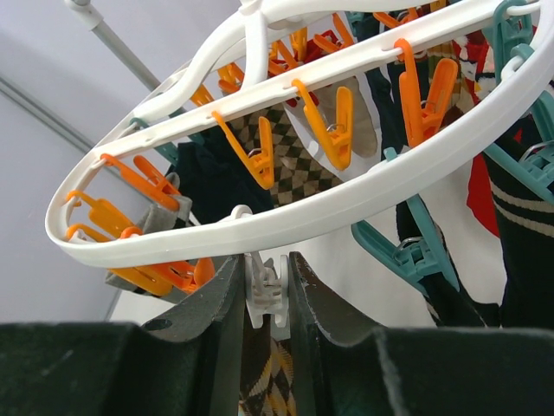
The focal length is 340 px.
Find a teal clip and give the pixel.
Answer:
(407, 247)

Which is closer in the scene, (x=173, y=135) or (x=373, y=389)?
(x=373, y=389)

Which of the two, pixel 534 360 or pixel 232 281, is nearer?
pixel 534 360

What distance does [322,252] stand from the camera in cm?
63.0

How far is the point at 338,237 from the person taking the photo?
63.1cm

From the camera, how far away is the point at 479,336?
0.123 feet

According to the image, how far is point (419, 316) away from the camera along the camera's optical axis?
0.481 metres

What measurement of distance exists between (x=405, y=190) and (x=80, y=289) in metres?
0.985

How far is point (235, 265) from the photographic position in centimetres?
12.0

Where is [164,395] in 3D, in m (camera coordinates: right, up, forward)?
(-0.011, -0.017, 0.033)

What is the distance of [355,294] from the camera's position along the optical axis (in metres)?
0.551

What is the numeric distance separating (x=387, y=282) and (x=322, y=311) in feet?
1.580

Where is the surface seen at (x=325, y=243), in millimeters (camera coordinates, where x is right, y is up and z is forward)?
(90, -49, 637)

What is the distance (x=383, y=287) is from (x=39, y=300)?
0.788 meters

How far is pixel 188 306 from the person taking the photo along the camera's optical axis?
0.282 feet

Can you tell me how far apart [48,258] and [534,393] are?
1013 millimetres

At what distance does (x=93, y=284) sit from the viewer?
93.5 cm

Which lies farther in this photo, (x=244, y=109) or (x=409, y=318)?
(x=409, y=318)
